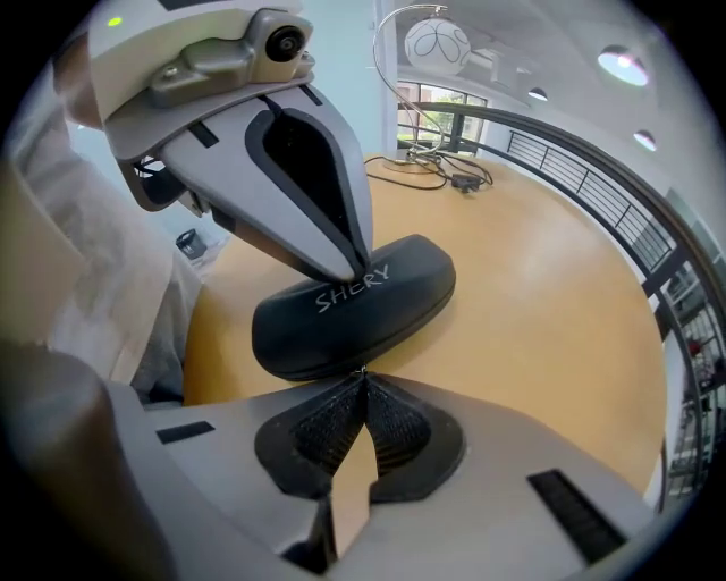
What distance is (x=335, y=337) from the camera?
0.090m

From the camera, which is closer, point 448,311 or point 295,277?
point 448,311

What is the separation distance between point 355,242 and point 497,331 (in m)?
0.148

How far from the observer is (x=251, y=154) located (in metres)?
0.062

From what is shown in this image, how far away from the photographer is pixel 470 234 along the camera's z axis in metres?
0.210

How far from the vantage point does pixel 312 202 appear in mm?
85

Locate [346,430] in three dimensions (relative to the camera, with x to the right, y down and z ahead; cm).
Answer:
(-0.8, 6.0, 6.1)

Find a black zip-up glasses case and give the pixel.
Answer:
(352, 309)

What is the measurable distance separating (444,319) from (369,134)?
5.978 feet

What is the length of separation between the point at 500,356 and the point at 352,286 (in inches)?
5.52

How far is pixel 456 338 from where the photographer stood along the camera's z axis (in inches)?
5.28

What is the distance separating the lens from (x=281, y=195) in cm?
7.4

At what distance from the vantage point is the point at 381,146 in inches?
53.68

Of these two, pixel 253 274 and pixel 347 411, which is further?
pixel 253 274

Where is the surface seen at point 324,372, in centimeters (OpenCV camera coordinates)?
(-2.3, 4.9, 9.3)

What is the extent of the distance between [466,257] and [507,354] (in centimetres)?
11.7

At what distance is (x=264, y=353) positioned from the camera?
9.3cm

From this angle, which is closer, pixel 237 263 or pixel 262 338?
pixel 262 338
